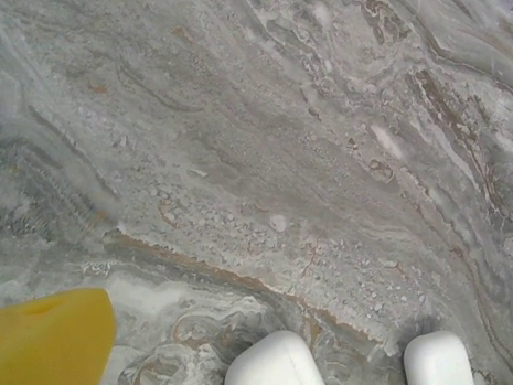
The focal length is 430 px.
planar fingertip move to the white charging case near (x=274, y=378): left by 2 cm, down by 11 cm
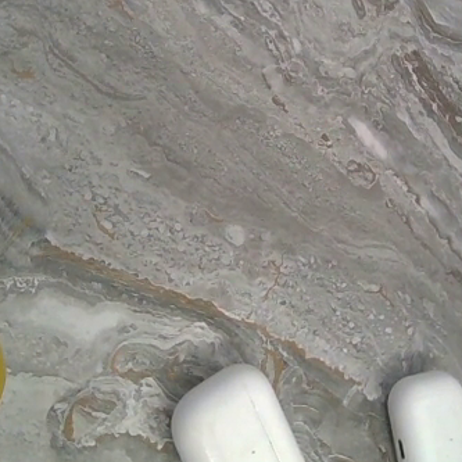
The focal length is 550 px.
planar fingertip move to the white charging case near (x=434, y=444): right by 8 cm, down by 16 cm
